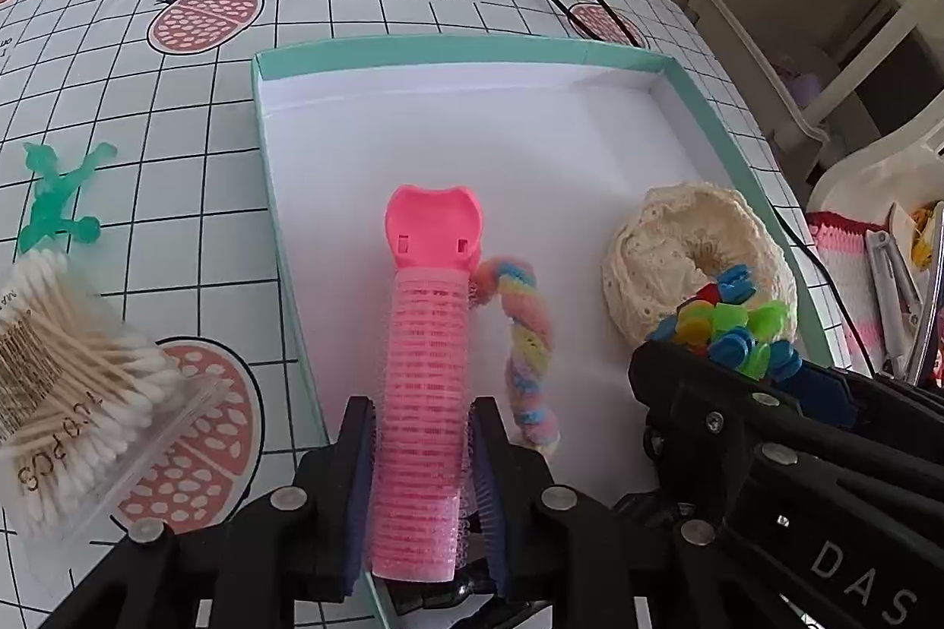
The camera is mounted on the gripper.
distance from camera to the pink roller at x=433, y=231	128 mm
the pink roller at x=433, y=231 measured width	20 mm
